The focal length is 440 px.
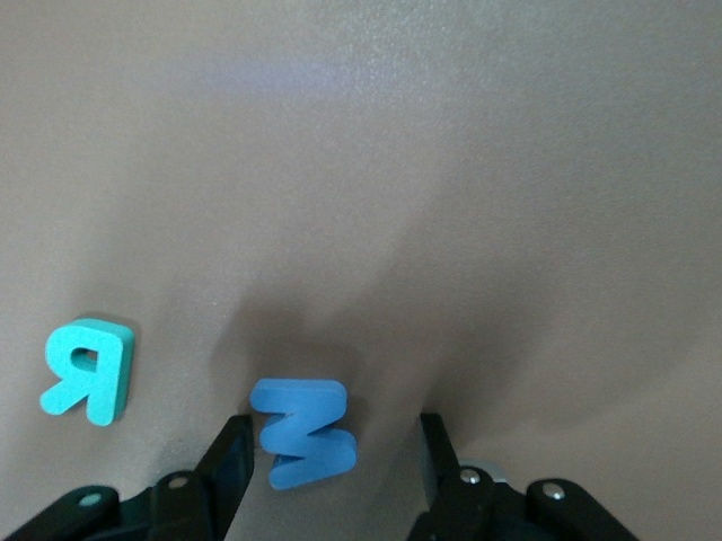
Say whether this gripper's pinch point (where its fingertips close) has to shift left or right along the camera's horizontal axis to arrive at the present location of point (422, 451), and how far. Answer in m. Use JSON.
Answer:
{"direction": "right", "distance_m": 0.031}

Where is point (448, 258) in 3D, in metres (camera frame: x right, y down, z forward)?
(0.027, -0.004, 0.139)

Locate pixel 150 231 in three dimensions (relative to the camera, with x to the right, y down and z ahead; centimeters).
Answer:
(-6.9, -1.3, 14.1)

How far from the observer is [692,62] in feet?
0.412

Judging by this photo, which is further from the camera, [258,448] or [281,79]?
[258,448]

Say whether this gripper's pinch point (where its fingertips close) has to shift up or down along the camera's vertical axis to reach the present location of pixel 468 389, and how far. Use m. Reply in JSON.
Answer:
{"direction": "up", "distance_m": 0.020}

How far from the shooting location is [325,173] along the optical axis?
13.6cm

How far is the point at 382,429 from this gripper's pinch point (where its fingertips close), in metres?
0.022

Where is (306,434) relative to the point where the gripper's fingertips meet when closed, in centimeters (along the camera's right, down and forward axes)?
(-0.8, -0.6, -2.0)

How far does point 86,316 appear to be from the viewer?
14.8 centimetres

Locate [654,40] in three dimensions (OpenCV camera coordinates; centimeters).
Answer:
(8.4, -6.7, 12.5)

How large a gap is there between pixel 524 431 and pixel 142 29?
0.177 m

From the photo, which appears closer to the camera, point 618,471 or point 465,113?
point 465,113

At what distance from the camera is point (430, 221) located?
137 millimetres

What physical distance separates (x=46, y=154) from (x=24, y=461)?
112mm

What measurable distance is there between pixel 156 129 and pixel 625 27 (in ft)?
0.468

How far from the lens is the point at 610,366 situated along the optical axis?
0.144 meters

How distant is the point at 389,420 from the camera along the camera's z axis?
0.151 metres

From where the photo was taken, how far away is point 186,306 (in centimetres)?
14.6

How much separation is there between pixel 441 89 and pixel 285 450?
125mm

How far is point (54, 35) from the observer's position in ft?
0.429

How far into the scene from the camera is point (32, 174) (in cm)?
13.9

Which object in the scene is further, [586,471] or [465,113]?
[586,471]

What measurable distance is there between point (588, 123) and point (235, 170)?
4.28 inches

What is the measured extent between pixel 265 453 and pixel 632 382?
129 mm
